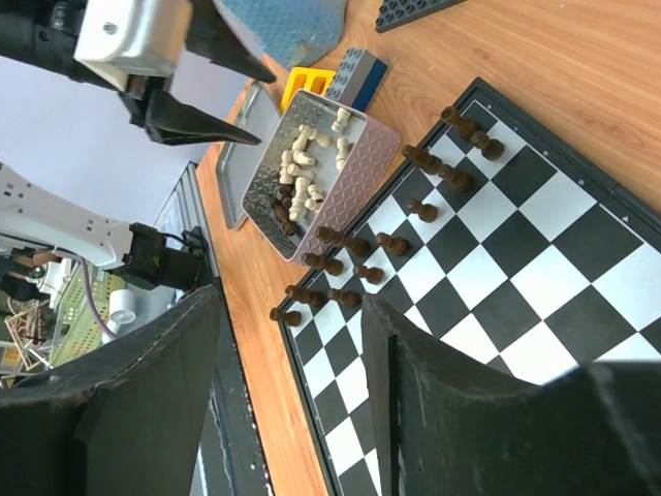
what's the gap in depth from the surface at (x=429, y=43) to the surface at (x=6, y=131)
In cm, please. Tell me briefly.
29.4 cm.

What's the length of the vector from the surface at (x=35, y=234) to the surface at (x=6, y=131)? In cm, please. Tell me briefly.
Straight line: 38.9 cm.

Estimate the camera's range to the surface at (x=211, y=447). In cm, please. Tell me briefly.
Somewhere near 56.5 cm.

